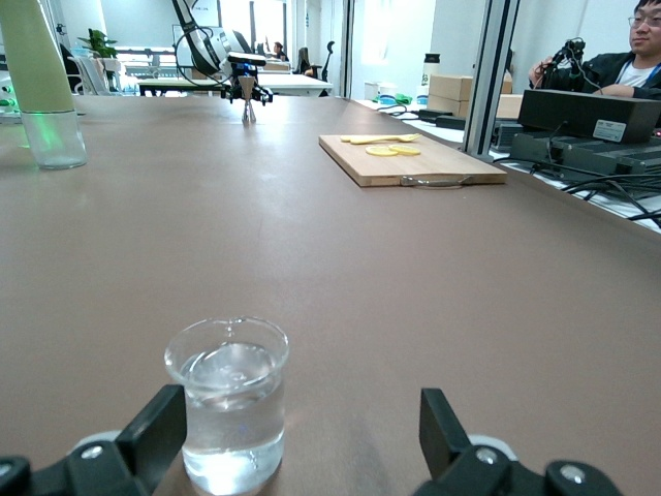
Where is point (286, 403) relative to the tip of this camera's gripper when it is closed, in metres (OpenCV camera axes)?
(-0.014, 0.022, 0.048)

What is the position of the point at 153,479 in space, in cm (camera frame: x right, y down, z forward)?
(-5.5, 7.1, 12.2)

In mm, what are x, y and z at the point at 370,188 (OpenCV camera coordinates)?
(53, -87, 570)

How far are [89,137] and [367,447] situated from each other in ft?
2.944

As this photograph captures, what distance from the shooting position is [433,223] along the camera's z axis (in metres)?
0.456

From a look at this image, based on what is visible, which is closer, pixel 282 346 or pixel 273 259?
pixel 282 346

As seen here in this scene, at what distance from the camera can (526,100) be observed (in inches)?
32.97

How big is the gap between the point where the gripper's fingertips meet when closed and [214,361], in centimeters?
4.8

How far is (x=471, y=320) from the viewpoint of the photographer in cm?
28.6

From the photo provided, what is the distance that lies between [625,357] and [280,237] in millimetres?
298

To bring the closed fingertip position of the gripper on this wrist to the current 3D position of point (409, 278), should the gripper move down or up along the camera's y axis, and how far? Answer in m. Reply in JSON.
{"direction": "up", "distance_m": 0.035}

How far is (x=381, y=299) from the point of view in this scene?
30.8cm

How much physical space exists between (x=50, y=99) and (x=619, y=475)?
0.748 metres

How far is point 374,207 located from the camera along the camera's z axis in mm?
502

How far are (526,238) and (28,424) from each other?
43.7 centimetres

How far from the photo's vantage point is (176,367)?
0.182 metres

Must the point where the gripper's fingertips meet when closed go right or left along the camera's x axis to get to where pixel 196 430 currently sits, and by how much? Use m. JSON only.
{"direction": "left", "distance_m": 0.045}

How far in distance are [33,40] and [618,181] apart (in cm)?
85.0

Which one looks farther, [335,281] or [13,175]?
[13,175]

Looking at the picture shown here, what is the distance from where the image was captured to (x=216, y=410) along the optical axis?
0.160 metres

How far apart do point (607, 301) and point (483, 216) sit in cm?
19.0

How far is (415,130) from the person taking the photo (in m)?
1.073

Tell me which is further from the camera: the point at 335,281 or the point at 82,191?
the point at 82,191

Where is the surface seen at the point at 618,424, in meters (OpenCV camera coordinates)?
(0.149, 0.091, 0.207)

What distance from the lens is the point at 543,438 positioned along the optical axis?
19.7cm

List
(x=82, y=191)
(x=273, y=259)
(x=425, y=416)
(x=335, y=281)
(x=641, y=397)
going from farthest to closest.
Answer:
(x=82, y=191) → (x=273, y=259) → (x=335, y=281) → (x=641, y=397) → (x=425, y=416)

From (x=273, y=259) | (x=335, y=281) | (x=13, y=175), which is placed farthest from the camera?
(x=13, y=175)
